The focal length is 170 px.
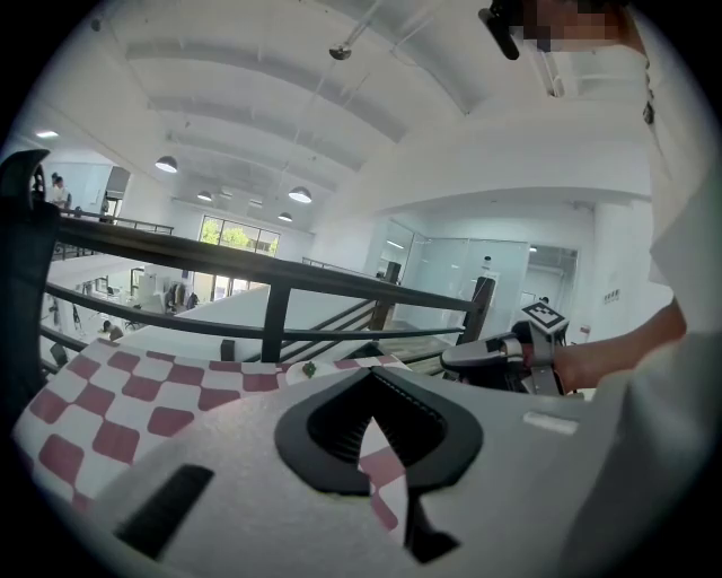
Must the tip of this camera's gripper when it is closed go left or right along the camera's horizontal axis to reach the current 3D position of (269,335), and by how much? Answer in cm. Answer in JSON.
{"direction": "left", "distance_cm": 33.4}

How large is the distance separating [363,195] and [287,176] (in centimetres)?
313.3

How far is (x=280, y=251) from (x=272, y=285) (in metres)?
6.15

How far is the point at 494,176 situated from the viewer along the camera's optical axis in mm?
1450

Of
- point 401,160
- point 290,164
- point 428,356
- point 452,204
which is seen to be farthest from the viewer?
point 290,164

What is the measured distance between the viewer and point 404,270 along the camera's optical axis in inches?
187.24

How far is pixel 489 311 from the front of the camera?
3.23 metres

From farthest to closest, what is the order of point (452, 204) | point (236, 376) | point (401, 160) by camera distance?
point (401, 160)
point (452, 204)
point (236, 376)

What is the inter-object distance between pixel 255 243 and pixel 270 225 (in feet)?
2.75

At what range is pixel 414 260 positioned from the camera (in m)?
4.85

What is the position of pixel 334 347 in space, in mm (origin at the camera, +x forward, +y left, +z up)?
(2497, 484, -893)

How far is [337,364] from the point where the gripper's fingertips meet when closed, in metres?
0.51

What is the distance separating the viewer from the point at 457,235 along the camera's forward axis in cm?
399.4

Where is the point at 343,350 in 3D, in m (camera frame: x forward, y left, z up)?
(2.574, 0.357, -0.972)

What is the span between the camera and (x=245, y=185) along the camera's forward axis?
14.961ft

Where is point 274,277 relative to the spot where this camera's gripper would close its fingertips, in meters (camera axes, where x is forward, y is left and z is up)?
(0.376, 0.288, 0.088)

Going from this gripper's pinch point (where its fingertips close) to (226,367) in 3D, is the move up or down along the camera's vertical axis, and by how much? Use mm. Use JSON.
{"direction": "down", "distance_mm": 162}

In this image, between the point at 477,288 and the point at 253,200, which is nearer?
the point at 477,288

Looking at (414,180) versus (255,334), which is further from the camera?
(414,180)

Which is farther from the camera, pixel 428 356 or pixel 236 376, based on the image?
pixel 428 356

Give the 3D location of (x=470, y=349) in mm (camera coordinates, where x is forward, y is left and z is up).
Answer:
(214, -148, -87)

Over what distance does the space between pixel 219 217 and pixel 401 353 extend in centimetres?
694.1

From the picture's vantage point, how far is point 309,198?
11.658 feet

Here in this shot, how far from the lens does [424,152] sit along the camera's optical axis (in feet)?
7.66

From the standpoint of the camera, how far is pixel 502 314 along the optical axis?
2.98m

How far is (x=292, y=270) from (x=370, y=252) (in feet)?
11.29

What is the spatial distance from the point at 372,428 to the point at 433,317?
4266 millimetres
